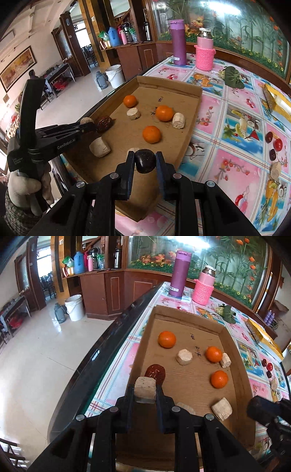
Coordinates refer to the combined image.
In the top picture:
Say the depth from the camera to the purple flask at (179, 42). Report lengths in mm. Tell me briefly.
Looks like 351 mm.
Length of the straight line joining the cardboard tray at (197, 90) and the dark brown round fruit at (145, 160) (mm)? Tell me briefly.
Best guess: 230 mm.
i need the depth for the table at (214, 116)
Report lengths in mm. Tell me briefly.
About 222 mm.
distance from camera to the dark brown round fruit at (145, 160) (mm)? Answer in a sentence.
The camera is 108 mm from the dark brown round fruit at (145, 160).
